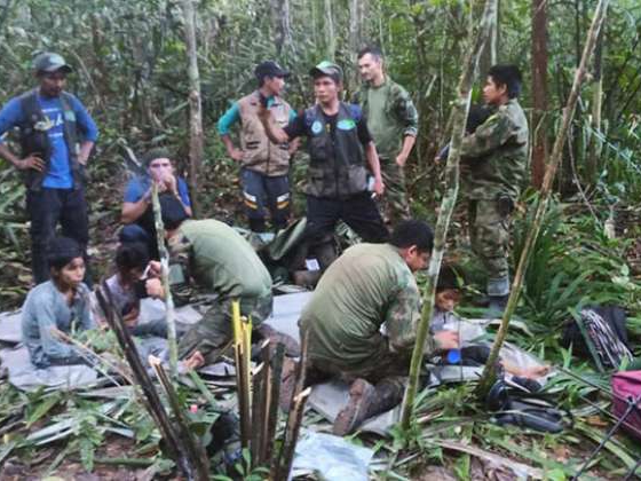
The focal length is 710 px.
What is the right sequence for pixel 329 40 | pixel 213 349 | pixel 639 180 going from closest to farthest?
pixel 213 349, pixel 639 180, pixel 329 40

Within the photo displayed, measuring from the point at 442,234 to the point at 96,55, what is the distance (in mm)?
6146

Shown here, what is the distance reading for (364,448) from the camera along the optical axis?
3.39 meters

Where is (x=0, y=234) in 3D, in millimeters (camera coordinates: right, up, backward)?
(-2756, 54, -6199)

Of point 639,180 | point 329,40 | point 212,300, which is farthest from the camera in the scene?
point 329,40

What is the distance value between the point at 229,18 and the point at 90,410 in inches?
281

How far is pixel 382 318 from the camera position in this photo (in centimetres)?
390

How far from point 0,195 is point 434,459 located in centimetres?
474

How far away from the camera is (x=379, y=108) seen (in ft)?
20.1

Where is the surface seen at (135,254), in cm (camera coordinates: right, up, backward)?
(-116, -9, -449)

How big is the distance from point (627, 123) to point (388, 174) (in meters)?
2.95

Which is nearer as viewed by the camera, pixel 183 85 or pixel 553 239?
pixel 553 239

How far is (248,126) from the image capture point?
242 inches

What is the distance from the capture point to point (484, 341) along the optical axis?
4527mm

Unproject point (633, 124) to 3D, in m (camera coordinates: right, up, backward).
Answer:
(3.22, 1.19, -7.30)

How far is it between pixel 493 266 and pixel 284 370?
190cm

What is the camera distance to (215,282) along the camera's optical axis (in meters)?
4.36

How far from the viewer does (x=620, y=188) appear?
260 inches

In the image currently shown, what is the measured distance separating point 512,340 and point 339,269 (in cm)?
146

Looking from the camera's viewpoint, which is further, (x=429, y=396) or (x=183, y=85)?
(x=183, y=85)

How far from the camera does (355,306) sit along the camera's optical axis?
151 inches

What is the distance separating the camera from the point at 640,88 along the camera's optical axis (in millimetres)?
7655

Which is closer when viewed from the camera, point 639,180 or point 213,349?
point 213,349
